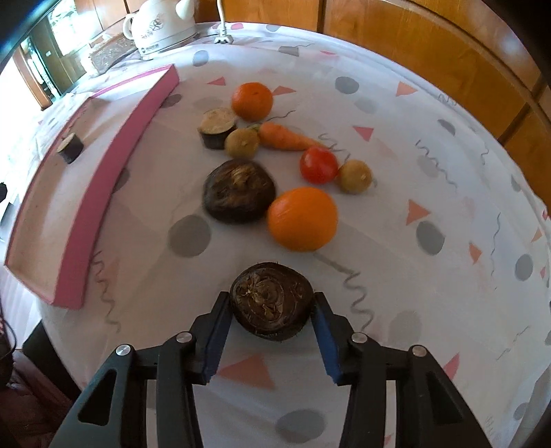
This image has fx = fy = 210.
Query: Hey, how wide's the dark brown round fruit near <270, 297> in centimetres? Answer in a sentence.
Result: I'd estimate 4.3 centimetres.
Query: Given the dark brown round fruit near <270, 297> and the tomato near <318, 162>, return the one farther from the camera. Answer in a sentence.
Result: That would be the tomato.
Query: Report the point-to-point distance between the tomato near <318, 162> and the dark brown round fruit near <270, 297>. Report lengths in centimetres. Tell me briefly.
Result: roughly 9.6 centimetres
